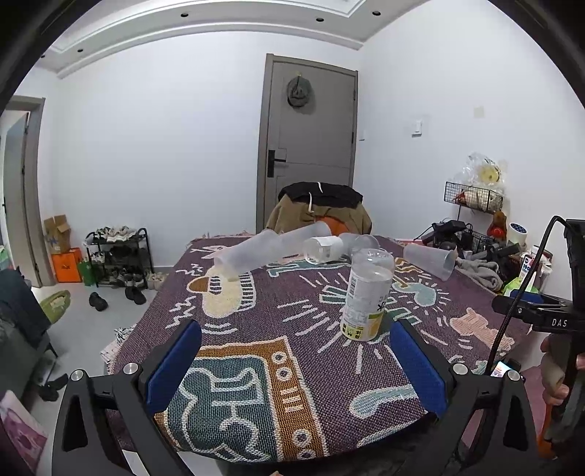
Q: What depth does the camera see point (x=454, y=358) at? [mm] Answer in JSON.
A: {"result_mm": 255}
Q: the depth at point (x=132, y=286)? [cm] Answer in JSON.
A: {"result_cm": 150.7}
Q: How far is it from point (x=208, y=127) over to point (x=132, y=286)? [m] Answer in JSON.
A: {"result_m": 1.453}
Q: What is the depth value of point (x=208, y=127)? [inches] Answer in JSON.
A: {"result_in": 60.0}
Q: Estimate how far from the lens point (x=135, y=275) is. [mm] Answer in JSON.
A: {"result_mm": 1591}
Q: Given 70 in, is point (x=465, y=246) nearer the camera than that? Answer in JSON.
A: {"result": true}
